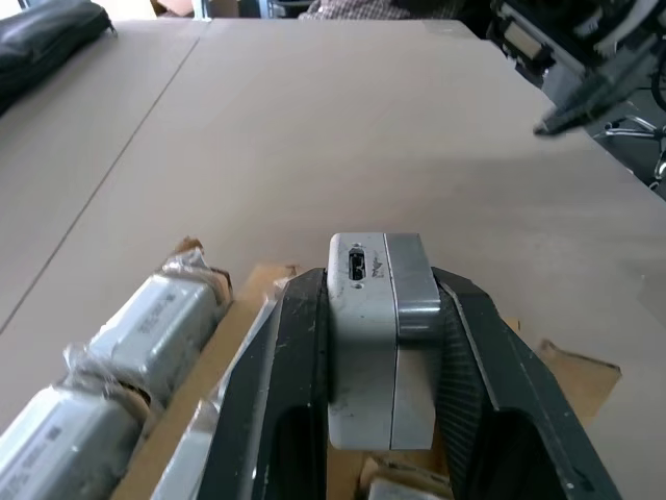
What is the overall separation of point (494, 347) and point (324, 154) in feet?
0.834

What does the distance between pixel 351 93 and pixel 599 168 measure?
21.8 centimetres

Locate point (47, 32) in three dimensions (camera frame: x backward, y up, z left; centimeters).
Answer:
(-39.0, 21.4, 27.6)

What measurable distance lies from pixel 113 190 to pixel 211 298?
0.164m

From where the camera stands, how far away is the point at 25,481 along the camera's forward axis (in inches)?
3.71

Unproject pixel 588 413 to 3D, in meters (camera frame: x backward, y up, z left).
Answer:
(-0.130, -0.051, -0.082)

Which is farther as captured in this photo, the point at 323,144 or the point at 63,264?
the point at 323,144

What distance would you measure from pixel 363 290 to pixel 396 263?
0.036 ft

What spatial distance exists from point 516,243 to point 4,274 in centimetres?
27.5

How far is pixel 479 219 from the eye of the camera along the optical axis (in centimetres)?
25.1

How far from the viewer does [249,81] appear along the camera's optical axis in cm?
40.2

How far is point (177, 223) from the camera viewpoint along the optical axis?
24.0 cm

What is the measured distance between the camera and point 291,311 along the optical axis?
72mm

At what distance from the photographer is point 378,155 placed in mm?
301

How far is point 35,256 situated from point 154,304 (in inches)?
5.07

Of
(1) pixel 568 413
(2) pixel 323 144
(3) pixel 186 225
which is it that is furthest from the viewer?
(2) pixel 323 144

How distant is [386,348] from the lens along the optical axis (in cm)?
7.4

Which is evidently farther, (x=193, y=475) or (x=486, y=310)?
(x=193, y=475)

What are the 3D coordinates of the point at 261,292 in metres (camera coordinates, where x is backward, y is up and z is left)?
(-0.156, -0.015, 0.027)

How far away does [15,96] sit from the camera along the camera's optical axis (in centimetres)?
34.4

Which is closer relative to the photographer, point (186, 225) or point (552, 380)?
point (552, 380)

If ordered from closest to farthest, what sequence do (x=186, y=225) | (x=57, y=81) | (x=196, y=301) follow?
(x=196, y=301), (x=186, y=225), (x=57, y=81)

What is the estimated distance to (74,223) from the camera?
239 millimetres
